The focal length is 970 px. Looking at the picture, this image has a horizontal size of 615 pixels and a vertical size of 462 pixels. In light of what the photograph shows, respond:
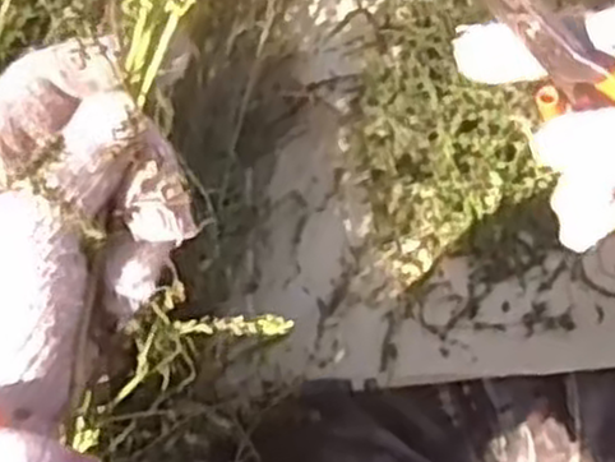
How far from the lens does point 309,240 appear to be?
747 mm

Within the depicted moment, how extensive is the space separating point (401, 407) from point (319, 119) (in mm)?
230

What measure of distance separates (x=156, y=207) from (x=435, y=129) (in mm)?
456

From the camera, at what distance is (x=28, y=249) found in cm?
30.7

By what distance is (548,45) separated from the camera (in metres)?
0.313

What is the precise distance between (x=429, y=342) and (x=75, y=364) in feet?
1.379

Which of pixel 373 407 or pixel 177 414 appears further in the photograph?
pixel 373 407

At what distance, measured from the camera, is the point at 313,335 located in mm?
721

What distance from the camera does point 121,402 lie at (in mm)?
594

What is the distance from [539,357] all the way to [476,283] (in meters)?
0.071

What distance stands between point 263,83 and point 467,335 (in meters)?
0.250

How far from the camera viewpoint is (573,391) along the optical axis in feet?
2.410

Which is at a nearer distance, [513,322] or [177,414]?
[177,414]

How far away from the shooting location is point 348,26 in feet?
2.552

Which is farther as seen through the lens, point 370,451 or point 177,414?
point 370,451

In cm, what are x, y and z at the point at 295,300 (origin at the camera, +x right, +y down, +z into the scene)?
(-0.8, 5.1, 73.5)

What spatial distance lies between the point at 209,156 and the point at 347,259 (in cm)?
13.4

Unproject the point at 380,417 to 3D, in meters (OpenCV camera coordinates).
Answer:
(0.055, 0.136, 0.730)

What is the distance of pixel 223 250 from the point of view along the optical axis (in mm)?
666

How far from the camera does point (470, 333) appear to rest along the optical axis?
28.86 inches

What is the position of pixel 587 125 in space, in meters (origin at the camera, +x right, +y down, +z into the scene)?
(0.093, -0.035, 0.313)
